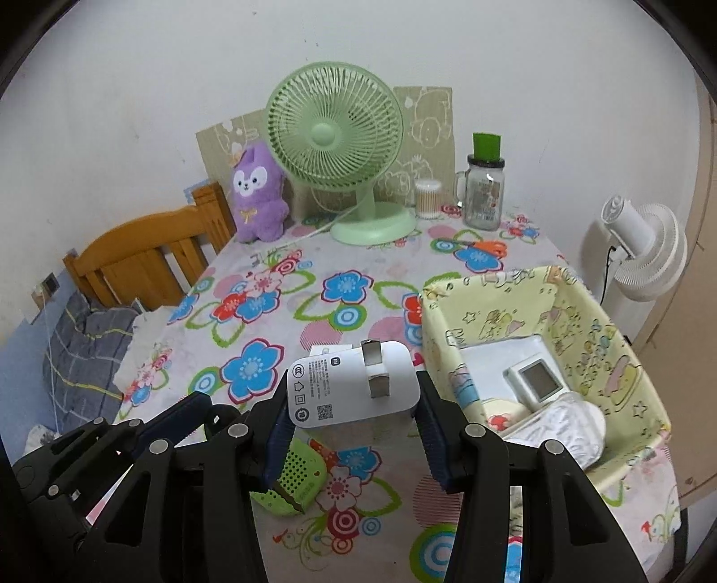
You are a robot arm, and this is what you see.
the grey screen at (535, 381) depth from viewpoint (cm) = 20.7
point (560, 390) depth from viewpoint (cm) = 19.2
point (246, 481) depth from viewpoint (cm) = 6.2
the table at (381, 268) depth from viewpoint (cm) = 42.3
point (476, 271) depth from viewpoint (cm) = 38.5
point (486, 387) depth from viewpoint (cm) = 23.5
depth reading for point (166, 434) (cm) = 10.0
